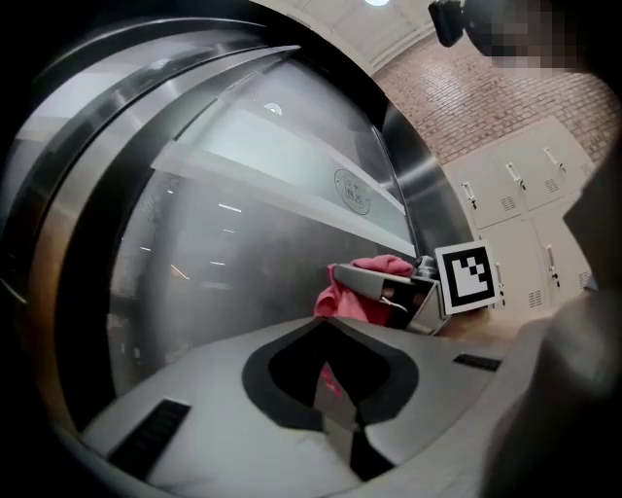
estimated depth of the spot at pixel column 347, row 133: 451 millimetres
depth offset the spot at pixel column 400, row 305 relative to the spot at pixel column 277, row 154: -76 millimetres
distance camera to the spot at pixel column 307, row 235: 220 millimetres
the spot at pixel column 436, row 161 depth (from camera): 554 millimetres
